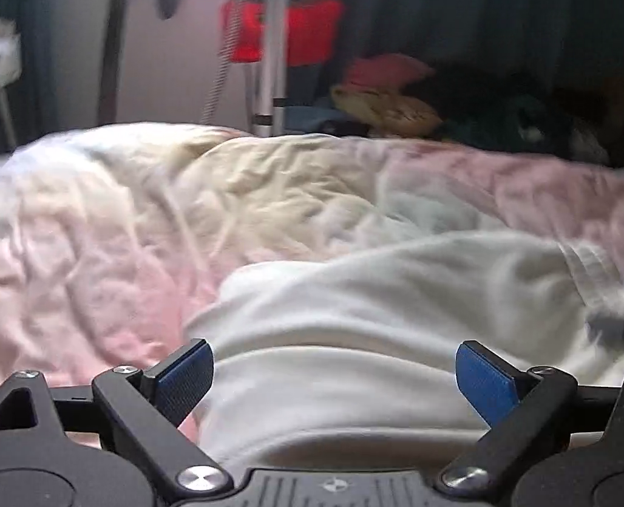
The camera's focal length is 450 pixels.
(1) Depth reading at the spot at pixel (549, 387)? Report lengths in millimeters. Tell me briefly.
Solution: The depth of the spot at pixel (549, 387) is 86 millimeters.
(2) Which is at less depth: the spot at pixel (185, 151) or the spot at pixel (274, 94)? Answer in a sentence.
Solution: For the spot at pixel (185, 151) versus the spot at pixel (274, 94), closer to the camera is the spot at pixel (185, 151).
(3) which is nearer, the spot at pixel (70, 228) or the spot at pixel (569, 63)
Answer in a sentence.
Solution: Of the two, the spot at pixel (70, 228) and the spot at pixel (569, 63), the one nearest the camera is the spot at pixel (70, 228).
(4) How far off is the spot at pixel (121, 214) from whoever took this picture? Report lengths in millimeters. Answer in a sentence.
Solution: In this image, the depth of the spot at pixel (121, 214) is roughly 457 millimeters.
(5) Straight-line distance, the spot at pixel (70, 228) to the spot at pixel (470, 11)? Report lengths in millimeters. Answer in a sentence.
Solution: The direct distance between the spot at pixel (70, 228) and the spot at pixel (470, 11) works out to 1596 millimeters.
